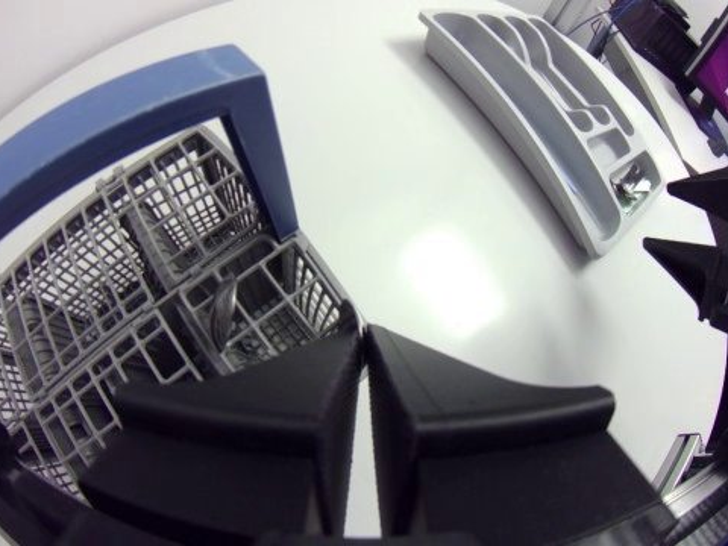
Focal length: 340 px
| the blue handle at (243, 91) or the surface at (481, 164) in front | the blue handle at (243, 91) |
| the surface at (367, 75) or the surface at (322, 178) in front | the surface at (322, 178) |
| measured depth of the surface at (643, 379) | 28.8 cm |
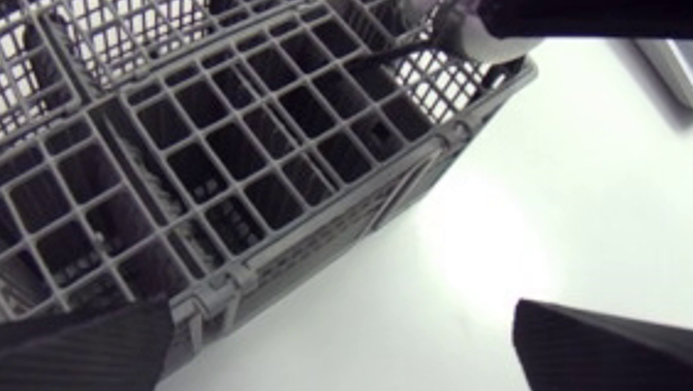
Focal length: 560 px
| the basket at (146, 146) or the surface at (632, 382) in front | the surface at (632, 382) |
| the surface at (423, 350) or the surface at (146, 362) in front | the surface at (146, 362) |
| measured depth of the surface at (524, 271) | 32.0 cm |
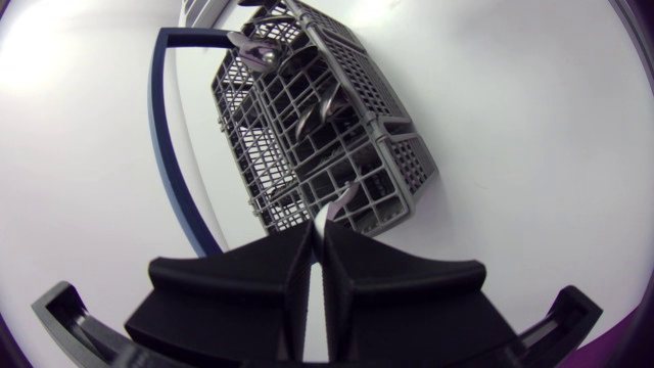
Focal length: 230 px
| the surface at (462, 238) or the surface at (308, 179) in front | the surface at (308, 179) |
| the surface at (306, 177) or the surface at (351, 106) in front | the surface at (351, 106) |
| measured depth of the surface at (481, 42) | 16.4 cm |
